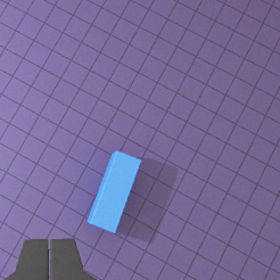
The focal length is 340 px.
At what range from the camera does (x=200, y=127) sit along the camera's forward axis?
0.496m

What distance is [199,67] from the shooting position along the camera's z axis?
510 millimetres

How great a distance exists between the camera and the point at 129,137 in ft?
1.541

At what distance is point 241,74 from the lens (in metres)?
0.522

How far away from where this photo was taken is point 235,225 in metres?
0.485

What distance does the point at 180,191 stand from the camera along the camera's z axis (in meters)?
0.474

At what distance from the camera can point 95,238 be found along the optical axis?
0.437 meters
